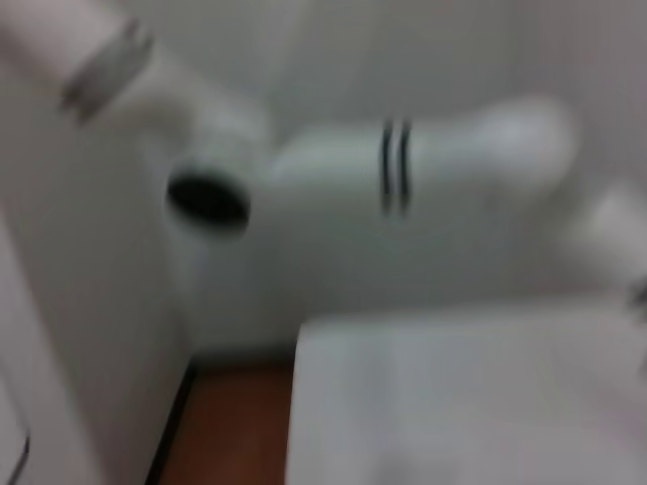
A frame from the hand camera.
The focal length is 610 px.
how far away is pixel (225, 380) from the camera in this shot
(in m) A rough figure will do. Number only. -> 2.0
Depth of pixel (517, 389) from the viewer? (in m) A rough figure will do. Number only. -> 0.7
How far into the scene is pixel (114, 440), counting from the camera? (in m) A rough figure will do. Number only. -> 1.4
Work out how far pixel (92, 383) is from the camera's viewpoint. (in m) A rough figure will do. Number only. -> 1.3
